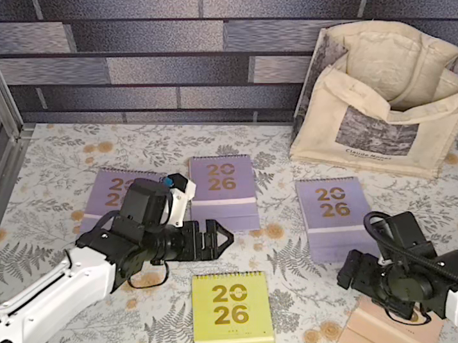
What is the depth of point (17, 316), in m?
0.48
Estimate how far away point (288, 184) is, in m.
1.12
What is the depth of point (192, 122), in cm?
128.0
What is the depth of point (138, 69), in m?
1.14
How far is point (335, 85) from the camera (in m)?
0.97
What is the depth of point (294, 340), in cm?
88.3
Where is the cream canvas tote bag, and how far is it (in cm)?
(386, 95), 115.1 cm
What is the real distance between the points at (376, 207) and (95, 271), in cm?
72.7
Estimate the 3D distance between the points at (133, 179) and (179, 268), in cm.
26.1
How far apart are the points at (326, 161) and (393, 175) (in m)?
0.17
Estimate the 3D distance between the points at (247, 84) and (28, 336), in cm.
86.0
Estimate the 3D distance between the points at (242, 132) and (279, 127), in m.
0.10
